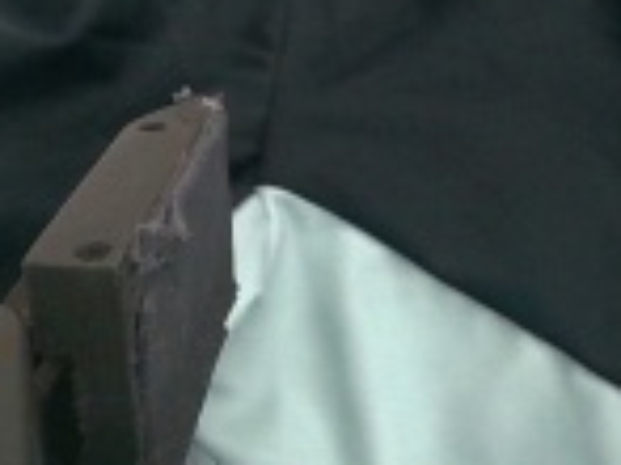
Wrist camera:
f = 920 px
The image puts the spot at pixel (348, 357) at a depth of 17.7 centimeters.
The green panel at (479, 429) sits 17.5 centimeters from the camera.
The range from the camera to the spot at pixel (475, 255) is 18.3 centimeters.
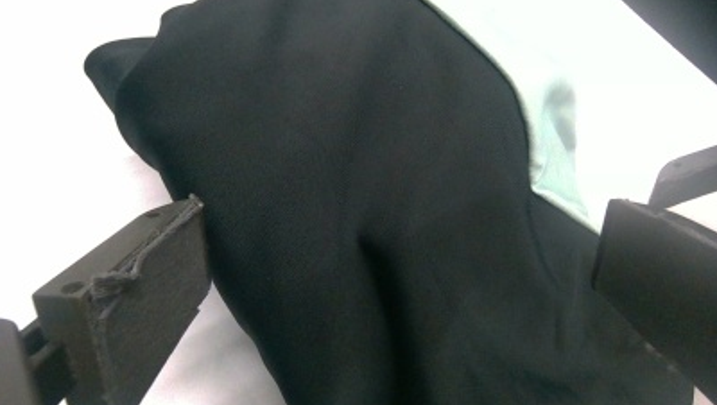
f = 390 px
The image puts the spot at pixel (624, 36) at a depth of 37.6 centimeters.
The spot at pixel (701, 180) sits 16.0 centimeters from the camera.
The range from the camera to the spot at pixel (621, 147) is 28.5 centimeters.
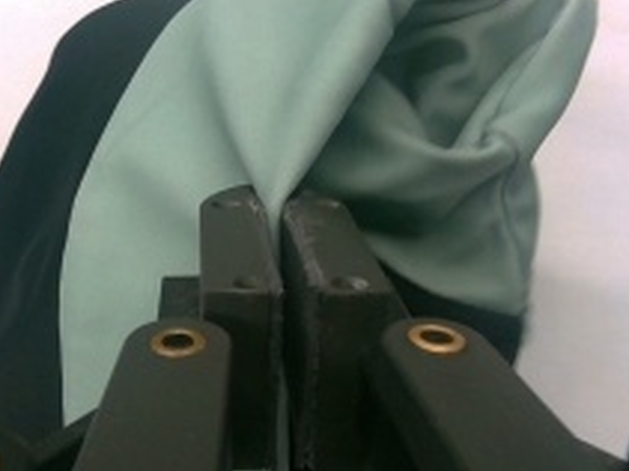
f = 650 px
The image puts the green fabric at (380, 93) at a depth of 11.8 centimeters.
The spot at pixel (359, 421) sits 8.6 centimeters from the camera.
The range from the camera to the spot at pixel (46, 332) is 19.2 centimeters.
